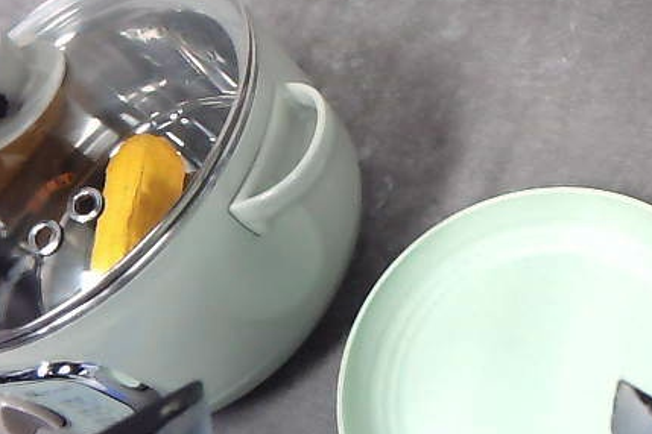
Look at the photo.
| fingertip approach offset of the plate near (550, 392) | 17.6 cm |
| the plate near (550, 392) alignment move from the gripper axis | right: 6.9 cm and down: 10.7 cm |
